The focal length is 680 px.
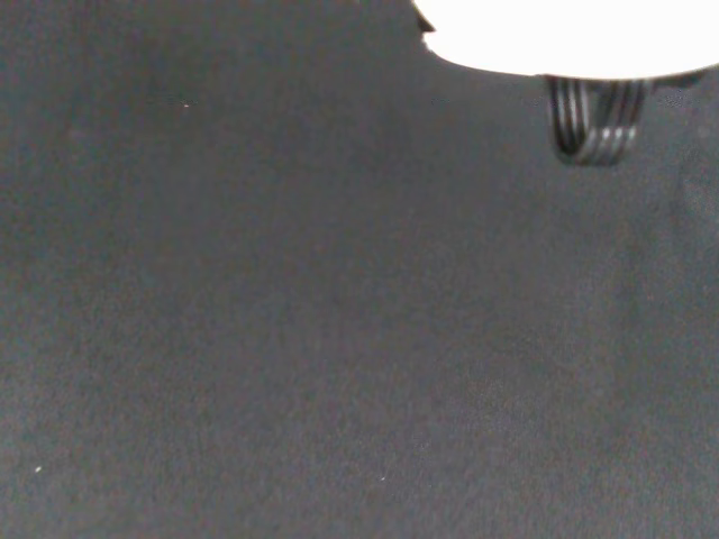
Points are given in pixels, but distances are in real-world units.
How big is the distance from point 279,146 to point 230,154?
0.019m

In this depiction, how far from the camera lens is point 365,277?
27.5 centimetres

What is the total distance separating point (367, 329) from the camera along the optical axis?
0.275 metres

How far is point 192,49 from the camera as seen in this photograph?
0.270 meters

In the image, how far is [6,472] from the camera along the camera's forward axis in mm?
274

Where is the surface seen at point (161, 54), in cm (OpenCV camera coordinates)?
(-7.9, -8.5, 27.0)

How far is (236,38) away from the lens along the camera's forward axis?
270 millimetres

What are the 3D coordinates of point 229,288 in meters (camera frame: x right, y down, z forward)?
(-0.053, 0.007, 0.274)

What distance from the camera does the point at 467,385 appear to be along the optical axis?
0.908 feet

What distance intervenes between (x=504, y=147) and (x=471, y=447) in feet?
0.398

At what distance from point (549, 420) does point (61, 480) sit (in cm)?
19.6

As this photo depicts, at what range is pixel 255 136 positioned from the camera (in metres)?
0.272

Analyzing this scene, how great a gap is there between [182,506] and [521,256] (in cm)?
16.9

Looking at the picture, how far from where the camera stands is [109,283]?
0.895 ft

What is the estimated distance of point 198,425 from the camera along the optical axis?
10.83 inches

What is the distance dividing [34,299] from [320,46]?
150 mm

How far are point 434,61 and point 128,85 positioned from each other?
0.394 ft

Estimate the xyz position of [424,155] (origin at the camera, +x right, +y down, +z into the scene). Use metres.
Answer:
(0.024, -0.046, 0.273)
